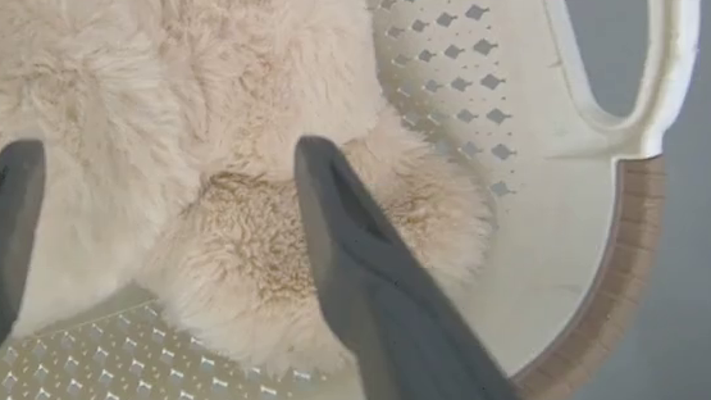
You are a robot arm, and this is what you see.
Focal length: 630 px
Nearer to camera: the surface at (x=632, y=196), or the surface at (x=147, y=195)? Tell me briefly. The surface at (x=147, y=195), by the look of it.
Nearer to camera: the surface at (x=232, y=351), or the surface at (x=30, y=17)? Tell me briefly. The surface at (x=30, y=17), by the look of it.
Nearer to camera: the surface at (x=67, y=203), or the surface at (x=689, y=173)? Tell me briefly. The surface at (x=67, y=203), by the look of it.
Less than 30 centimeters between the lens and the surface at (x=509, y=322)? Yes
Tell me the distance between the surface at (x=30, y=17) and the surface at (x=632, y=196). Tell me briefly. Close to 17.6 centimeters.
